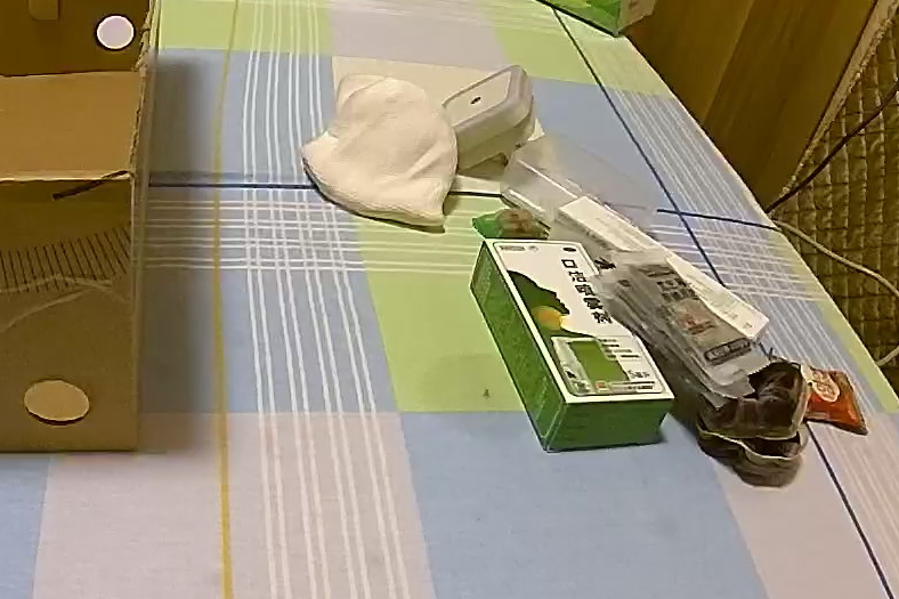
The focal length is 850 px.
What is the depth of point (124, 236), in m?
0.252
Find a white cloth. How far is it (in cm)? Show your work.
Pixel: (382, 159)
Edges: (324, 133), (457, 166)
Span in pixels = √((457 − 324)² + (166 − 133)²) = 137 px
Actual span ≈ 7.8 cm
Distance = focal length × actual span ÷ span in pixels = 850 × 7.8 ÷ 137 = 48.4 cm
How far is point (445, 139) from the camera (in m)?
0.465
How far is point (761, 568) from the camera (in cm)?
34.2
